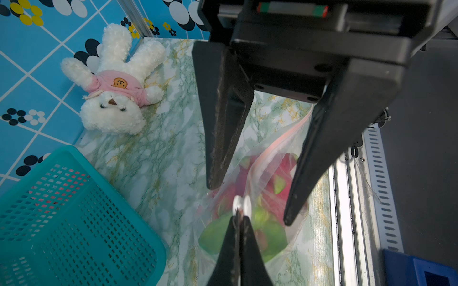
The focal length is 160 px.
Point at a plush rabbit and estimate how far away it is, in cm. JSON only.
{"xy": [110, 112], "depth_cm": 40.7}
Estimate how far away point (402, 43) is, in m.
0.057
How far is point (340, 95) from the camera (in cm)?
6.5
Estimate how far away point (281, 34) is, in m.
0.071
